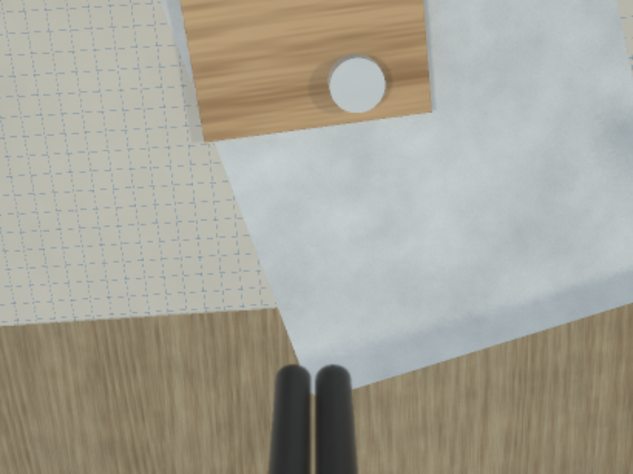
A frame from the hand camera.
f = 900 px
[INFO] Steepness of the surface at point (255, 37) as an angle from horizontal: 0 deg
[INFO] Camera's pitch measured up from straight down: 22 deg
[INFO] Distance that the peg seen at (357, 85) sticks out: 1.4 centimetres
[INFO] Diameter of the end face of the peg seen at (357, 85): 2.9 centimetres
